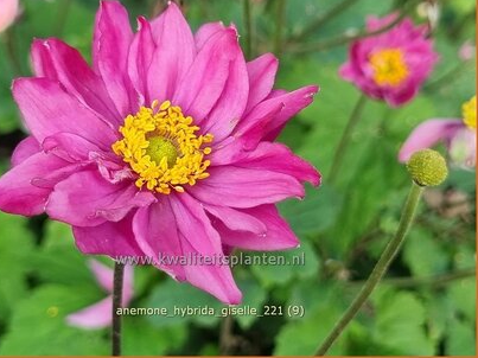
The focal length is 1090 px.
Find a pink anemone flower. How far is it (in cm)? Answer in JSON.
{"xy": [159, 147], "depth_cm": 25.4}
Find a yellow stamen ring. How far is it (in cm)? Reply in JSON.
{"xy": [164, 148], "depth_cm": 25.4}
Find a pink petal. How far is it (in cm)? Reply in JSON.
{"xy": [114, 53], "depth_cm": 24.9}
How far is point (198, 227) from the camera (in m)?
0.24
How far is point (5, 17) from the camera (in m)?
0.36
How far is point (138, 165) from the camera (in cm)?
24.7
